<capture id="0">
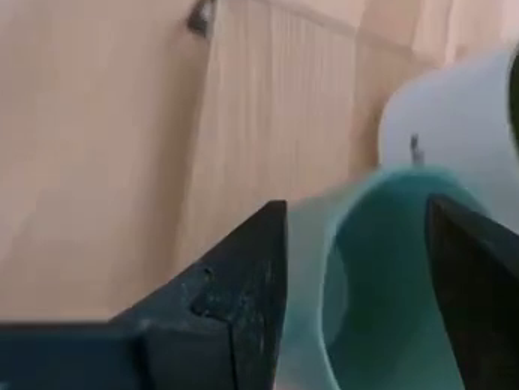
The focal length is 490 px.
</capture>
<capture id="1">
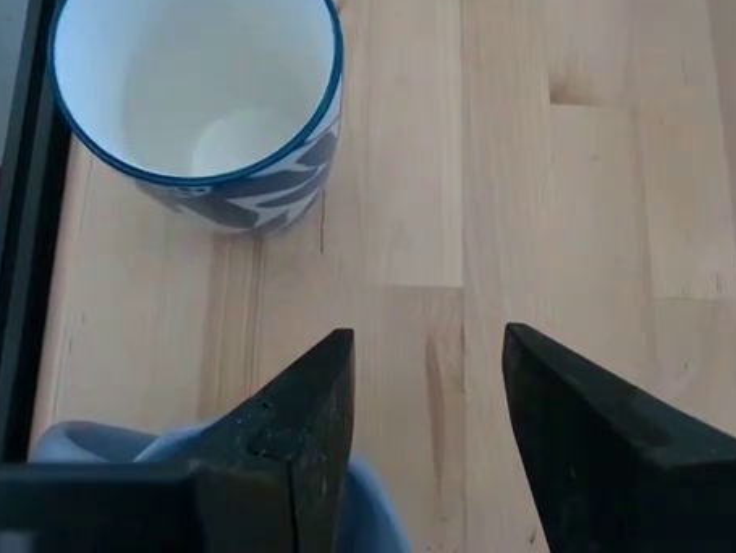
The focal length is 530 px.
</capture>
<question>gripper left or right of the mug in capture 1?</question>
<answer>right</answer>
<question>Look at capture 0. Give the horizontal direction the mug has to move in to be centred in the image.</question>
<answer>left</answer>
